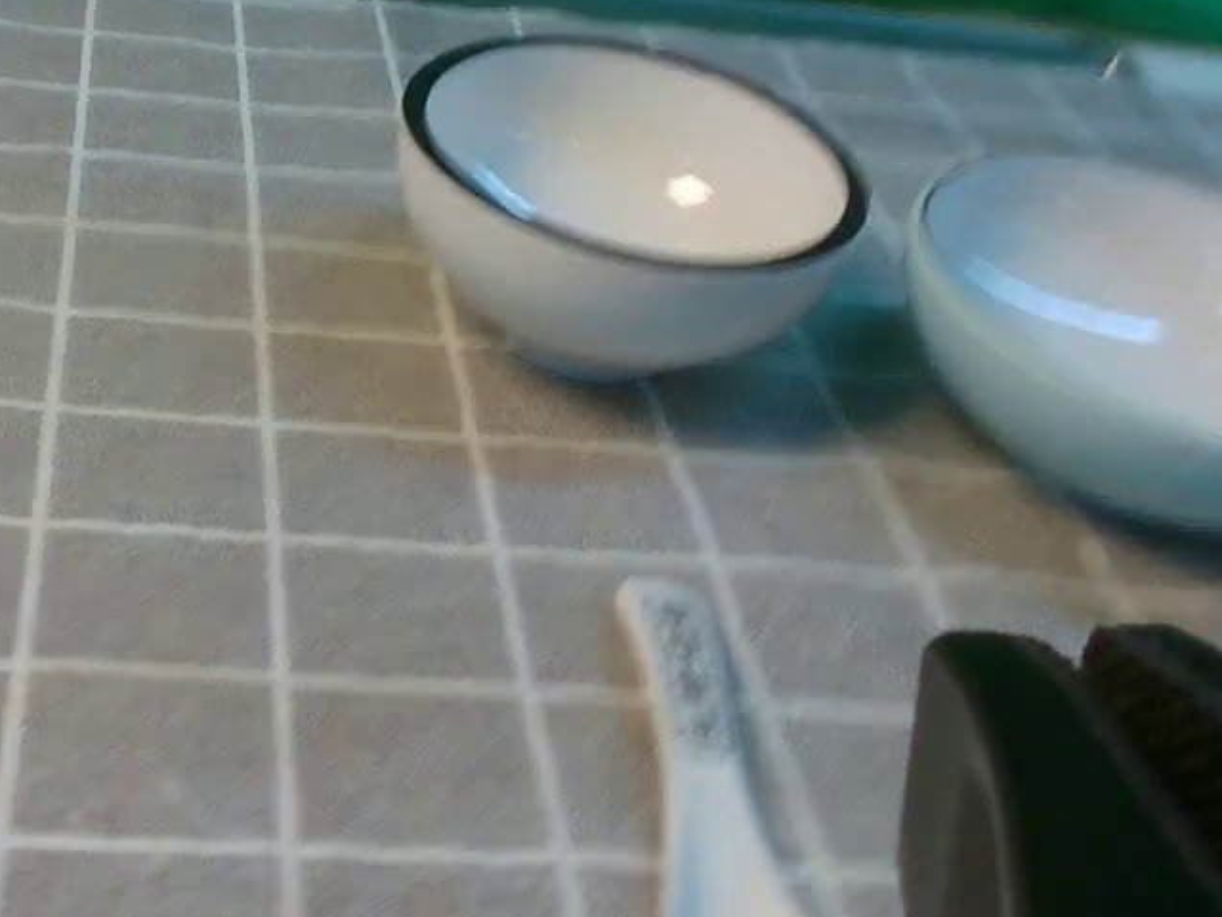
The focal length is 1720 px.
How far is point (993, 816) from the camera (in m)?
0.098
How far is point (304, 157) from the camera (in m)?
0.488
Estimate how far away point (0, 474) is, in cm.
35.5
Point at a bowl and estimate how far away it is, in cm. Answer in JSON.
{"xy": [634, 201], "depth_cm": 44.9}
